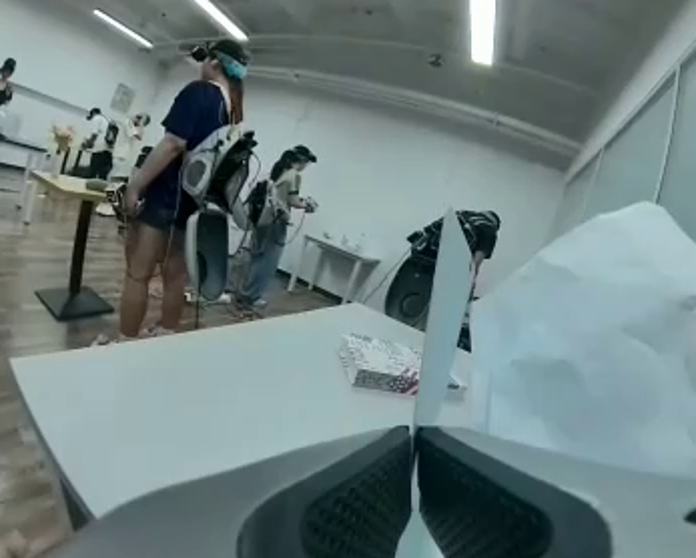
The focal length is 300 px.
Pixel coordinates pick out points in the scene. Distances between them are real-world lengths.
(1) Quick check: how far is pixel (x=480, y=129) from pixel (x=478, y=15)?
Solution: Best guess: 1.75 metres.
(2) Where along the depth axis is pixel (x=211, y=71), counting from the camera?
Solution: 1.38 metres or so.
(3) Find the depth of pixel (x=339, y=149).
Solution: Estimated at 4.01 metres.
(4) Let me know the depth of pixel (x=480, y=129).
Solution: Depth: 3.29 metres.
